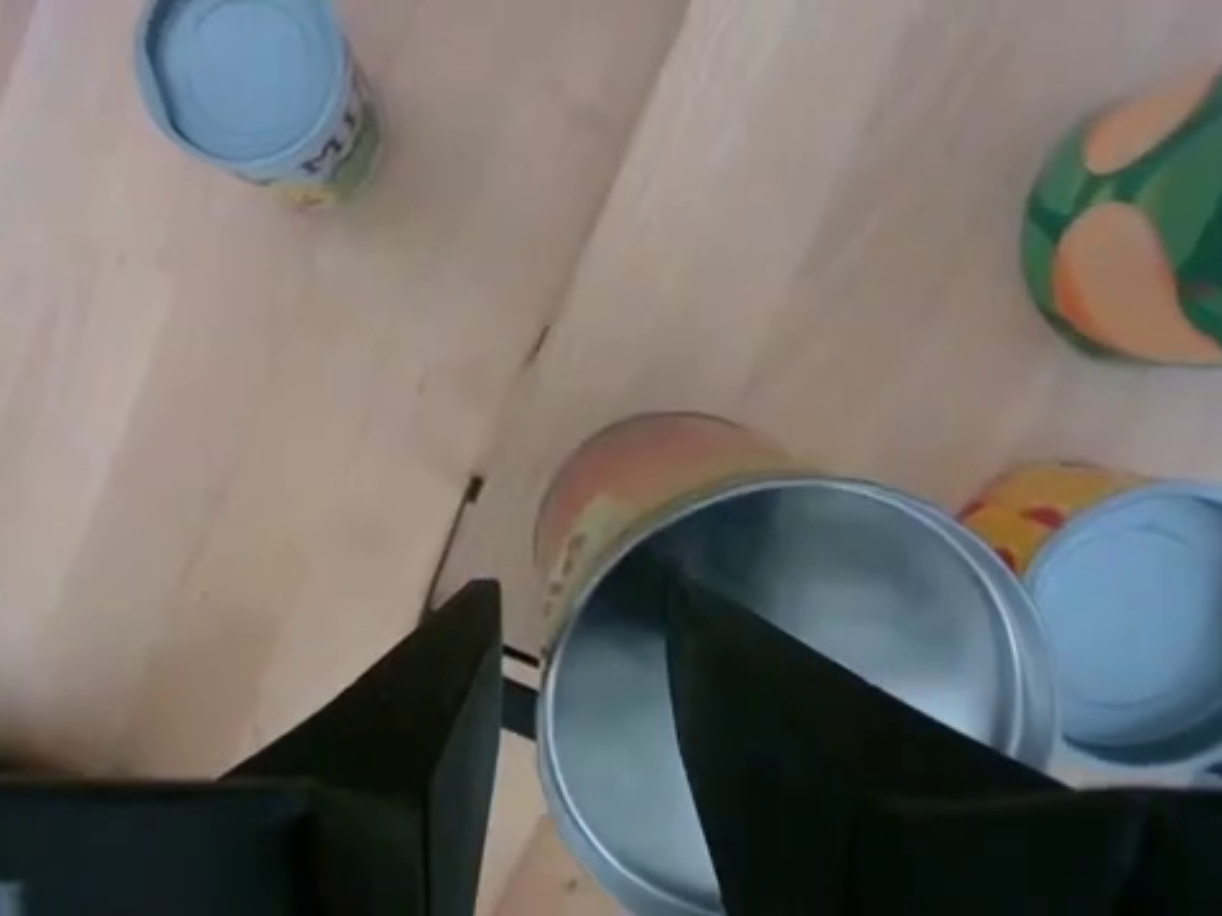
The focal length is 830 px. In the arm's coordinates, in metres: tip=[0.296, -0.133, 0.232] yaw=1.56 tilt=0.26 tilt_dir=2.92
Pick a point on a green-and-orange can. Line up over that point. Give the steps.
Green-and-orange can: pixel (1167, 215)
Spot straight below the gripper: (572, 597)
Offset right in the picture: about 0.116 m
Offset up in the picture: about 0.062 m
Picture right, in the arm's axes = (cos(yaw), sin(yaw)) = (cos(1.56), sin(1.56)) = (0.011, 1.000)
Picture up, in the arm's axes = (-sin(yaw), cos(yaw)) = (-1.000, 0.011)
Move = offset right * picture right + offset up * picture up = 0.116 * (0.011, 1.000) + 0.062 * (-1.000, 0.011) = (-0.061, 0.117) m
New position = tip + move = (0.296, -0.133) + (-0.061, 0.117) = (0.235, -0.016) m
Distance to move = sqrt((-0.061)^2 + 0.117^2) = 0.132 m
Lined up before moving (within 0.02 m)? 0.132 >= 0.02, so no
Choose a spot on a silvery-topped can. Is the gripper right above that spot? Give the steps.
Silvery-topped can: pixel (255, 92)
Spot straight below the gripper: (572, 597)
Offset right in the picture: about -0.078 m
Offset up in the picture: about 0.121 m
Picture right, in the arm's axes = (cos(yaw), sin(yaw)) = (cos(1.56), sin(1.56)) = (0.011, 1.000)
Picture up, in the arm's axes = (-sin(yaw), cos(yaw)) = (-1.000, 0.011)
Move = offset right * picture right + offset up * picture up = -0.078 * (0.011, 1.000) + 0.121 * (-1.000, 0.011) = (-0.122, -0.077) m
New position = tip + move = (0.296, -0.133) + (-0.122, -0.077) = (0.174, -0.210) m
Distance to move = sqrt((-0.122)^2 + (-0.077)^2) = 0.144 m
Lined up (within 0.02 m)? 0.144 >= 0.02, so no
